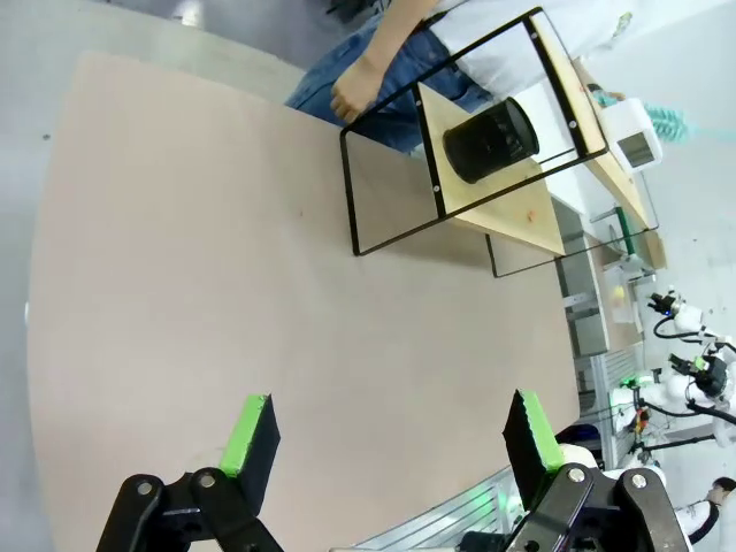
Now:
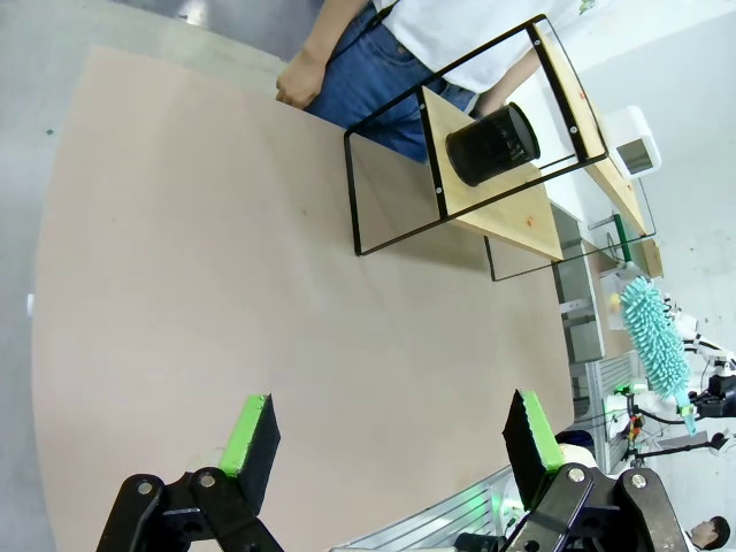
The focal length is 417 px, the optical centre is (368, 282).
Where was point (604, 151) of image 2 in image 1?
[604, 145]
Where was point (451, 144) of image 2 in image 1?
[448, 141]
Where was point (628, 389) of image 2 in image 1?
[634, 382]
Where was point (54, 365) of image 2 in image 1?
[52, 374]
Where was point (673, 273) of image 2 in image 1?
[676, 264]
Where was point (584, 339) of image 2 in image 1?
[589, 333]
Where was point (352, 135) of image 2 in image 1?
[348, 133]
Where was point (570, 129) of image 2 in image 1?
[570, 123]
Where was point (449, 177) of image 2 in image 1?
[446, 175]
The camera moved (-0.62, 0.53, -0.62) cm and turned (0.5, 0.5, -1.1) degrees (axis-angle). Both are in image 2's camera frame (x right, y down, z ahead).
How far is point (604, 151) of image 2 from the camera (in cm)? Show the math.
Same point in image 1: (604, 145)
Lens distortion: too large to triangulate
Depth ≈ 39.8 cm
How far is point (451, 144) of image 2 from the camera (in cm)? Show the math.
Same point in image 1: (448, 141)
Lens distortion: too large to triangulate
Depth ≈ 52.5 cm
